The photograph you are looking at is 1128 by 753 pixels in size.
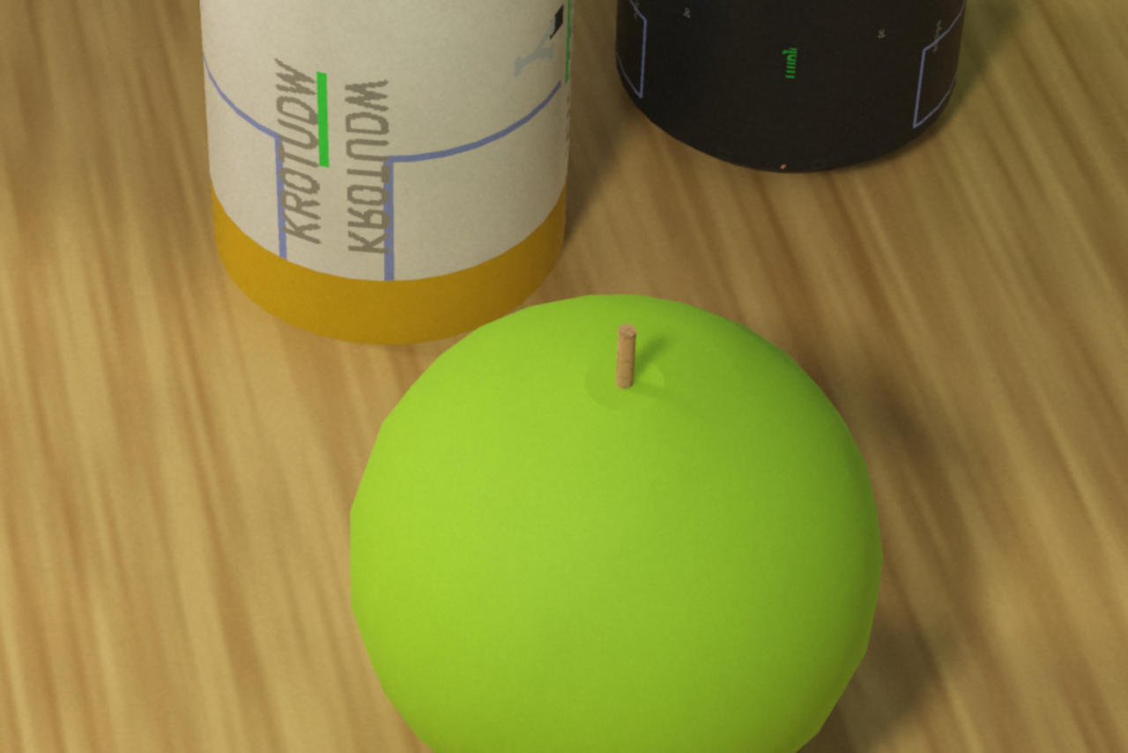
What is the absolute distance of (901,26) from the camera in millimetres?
603

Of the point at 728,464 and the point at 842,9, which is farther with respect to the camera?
the point at 842,9

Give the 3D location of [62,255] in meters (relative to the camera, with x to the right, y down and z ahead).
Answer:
(-0.087, -0.021, 0.608)

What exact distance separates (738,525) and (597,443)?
22mm

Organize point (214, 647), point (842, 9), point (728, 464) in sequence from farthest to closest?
1. point (842, 9)
2. point (214, 647)
3. point (728, 464)

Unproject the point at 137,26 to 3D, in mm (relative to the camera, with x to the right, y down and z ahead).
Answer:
(-79, -65, 653)

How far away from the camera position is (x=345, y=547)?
562mm

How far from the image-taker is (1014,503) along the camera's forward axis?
1.878 ft

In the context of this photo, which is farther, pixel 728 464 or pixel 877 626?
pixel 877 626

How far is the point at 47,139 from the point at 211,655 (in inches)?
4.97

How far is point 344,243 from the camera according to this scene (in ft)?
1.899

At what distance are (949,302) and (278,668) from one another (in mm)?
140

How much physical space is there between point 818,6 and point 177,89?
0.123 metres

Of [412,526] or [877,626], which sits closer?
[412,526]

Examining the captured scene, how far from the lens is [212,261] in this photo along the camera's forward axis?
60.8 centimetres

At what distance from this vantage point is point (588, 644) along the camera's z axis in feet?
1.563

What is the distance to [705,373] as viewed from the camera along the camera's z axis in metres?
0.492

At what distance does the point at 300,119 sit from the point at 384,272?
34 mm

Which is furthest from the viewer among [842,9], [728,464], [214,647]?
[842,9]

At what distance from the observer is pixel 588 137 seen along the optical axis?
634mm

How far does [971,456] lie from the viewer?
58.0cm

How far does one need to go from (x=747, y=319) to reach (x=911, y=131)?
5.1 cm

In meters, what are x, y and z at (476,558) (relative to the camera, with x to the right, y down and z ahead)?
(-0.012, 0.025, 0.480)
